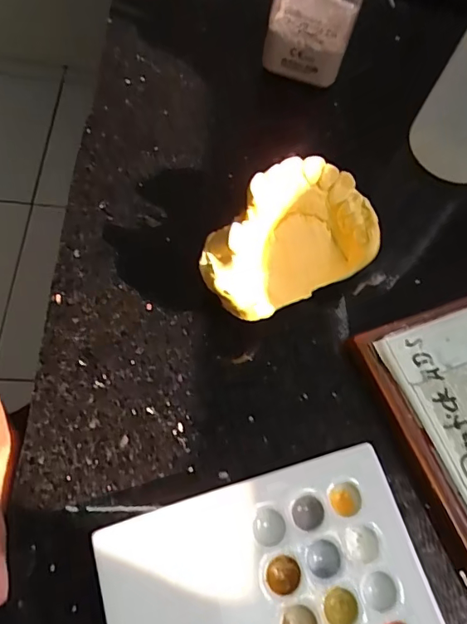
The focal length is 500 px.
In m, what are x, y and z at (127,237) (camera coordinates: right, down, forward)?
(-0.044, -0.031, 0.208)

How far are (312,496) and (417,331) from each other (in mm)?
75

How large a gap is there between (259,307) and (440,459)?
0.272 ft

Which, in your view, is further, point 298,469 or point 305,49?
point 305,49

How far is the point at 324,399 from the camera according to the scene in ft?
0.615

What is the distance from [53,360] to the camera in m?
0.181

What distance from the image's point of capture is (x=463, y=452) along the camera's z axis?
0.560 ft

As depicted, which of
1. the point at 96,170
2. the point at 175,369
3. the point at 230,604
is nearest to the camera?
the point at 230,604

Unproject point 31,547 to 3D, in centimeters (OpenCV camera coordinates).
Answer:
(-6.1, 7.1, 15.4)

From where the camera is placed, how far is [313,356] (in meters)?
0.195

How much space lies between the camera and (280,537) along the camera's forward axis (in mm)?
155

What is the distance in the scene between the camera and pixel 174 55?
0.855ft

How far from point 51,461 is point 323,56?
220 mm

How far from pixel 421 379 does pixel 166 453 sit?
0.314 feet

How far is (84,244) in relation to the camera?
20.5 centimetres

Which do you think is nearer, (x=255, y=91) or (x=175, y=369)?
(x=175, y=369)

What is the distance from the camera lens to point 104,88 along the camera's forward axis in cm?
24.2

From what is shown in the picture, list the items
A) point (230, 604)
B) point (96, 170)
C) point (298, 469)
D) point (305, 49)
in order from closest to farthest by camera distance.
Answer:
point (230, 604) < point (298, 469) < point (96, 170) < point (305, 49)

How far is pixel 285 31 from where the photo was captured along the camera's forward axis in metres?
0.241

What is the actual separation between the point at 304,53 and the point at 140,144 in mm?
96

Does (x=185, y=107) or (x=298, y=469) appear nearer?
(x=298, y=469)

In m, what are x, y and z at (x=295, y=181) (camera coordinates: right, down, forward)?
(0.024, -0.051, 0.193)

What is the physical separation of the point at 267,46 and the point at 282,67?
1.3cm
